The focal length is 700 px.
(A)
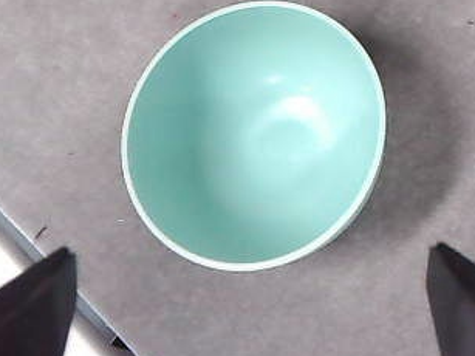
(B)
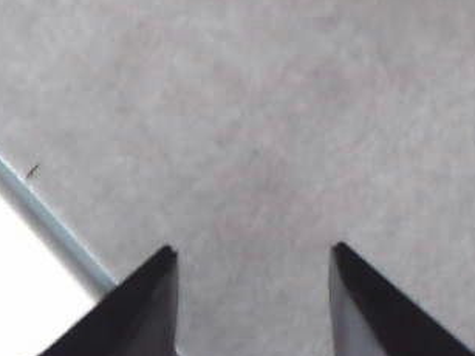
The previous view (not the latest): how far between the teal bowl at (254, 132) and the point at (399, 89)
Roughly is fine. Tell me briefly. I get 7 cm.
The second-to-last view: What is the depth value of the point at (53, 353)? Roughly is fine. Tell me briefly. I'd say 11 cm.
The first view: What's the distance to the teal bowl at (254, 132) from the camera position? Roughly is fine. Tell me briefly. About 35 cm.
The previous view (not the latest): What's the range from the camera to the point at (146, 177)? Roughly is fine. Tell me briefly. Somewhere near 31 cm.
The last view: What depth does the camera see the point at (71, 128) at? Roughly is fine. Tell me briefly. Its depth is about 35 cm.
